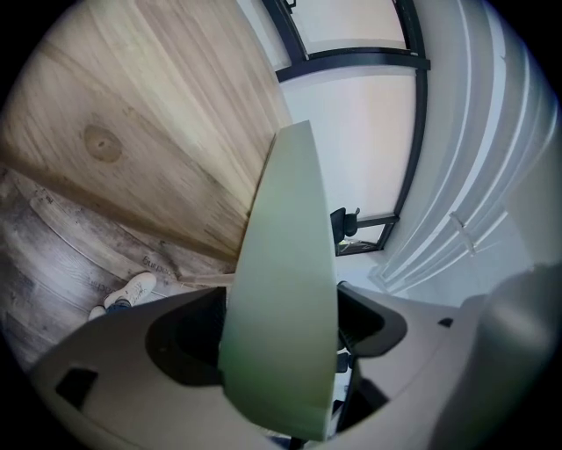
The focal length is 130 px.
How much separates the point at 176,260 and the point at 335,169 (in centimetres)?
133.2

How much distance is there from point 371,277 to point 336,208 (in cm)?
193.5

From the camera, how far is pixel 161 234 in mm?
40

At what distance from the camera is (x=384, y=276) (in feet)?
7.069

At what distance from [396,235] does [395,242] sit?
10.6 centimetres

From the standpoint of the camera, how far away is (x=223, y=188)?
73 millimetres

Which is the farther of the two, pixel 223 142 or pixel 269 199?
pixel 269 199

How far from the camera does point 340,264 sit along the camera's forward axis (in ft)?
7.467

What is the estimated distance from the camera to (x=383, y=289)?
6.881 ft

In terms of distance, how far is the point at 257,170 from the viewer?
0.132m

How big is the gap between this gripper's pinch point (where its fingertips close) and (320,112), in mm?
1050

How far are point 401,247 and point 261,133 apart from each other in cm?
214.1

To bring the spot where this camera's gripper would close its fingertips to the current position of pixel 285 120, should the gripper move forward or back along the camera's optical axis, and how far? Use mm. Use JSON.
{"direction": "forward", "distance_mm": 234}

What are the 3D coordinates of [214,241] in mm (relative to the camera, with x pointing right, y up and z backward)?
(-34, -8, -62)

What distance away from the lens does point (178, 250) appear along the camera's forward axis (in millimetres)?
625

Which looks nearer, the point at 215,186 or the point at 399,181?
the point at 215,186

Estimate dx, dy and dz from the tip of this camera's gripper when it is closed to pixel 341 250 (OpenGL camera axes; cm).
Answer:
(103.9, -41.3, -210.5)

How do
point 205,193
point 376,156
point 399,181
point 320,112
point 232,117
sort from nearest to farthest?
point 205,193 → point 232,117 → point 320,112 → point 376,156 → point 399,181

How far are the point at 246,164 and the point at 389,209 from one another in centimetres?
184.1

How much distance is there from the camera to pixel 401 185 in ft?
3.504

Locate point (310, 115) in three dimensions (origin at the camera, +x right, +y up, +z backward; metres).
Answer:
(0.194, 0.746, -0.748)

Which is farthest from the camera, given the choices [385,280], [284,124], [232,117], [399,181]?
[385,280]

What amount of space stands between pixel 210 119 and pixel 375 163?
1.323 m

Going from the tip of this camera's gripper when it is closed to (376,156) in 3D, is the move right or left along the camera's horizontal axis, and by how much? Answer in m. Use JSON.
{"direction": "right", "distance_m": 0.785}

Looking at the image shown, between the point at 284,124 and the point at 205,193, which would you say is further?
the point at 284,124

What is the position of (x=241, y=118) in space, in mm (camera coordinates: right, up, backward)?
(-37, 99, -101)

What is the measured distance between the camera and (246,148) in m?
0.104
